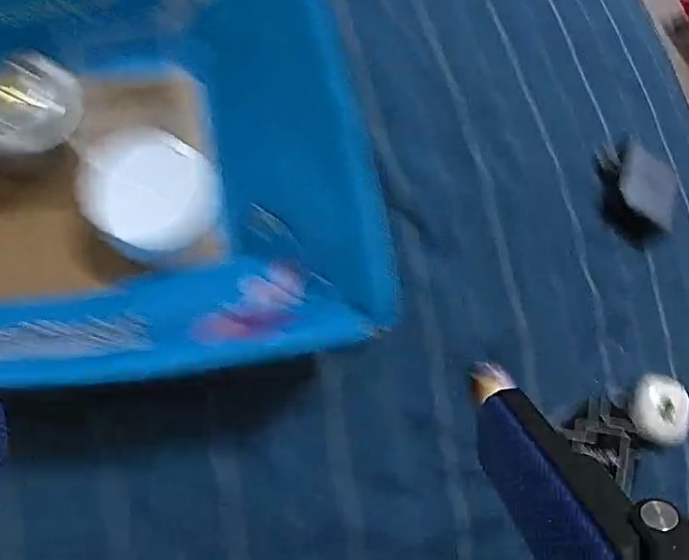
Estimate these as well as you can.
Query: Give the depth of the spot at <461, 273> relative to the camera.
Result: 376 mm
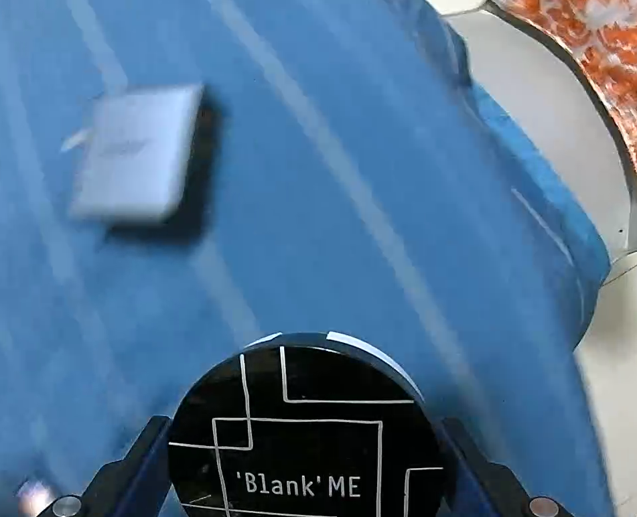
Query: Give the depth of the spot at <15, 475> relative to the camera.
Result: 168 mm
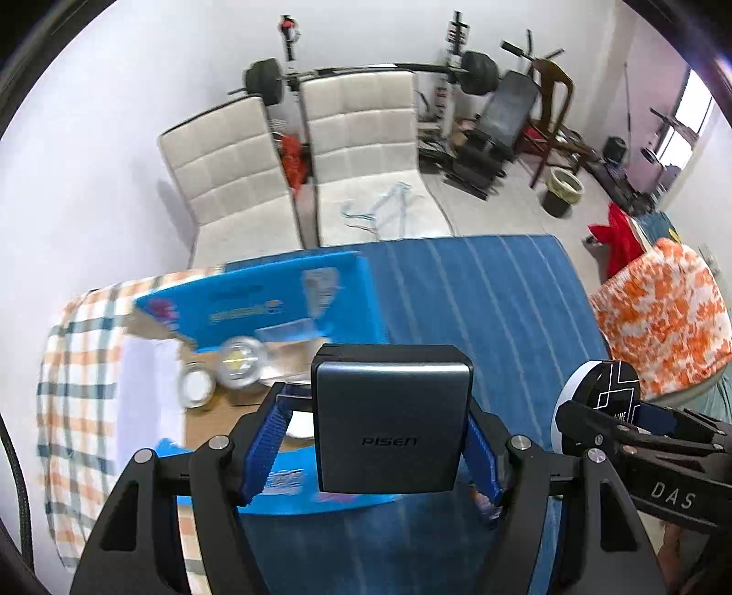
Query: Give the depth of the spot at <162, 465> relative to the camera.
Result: 62 mm
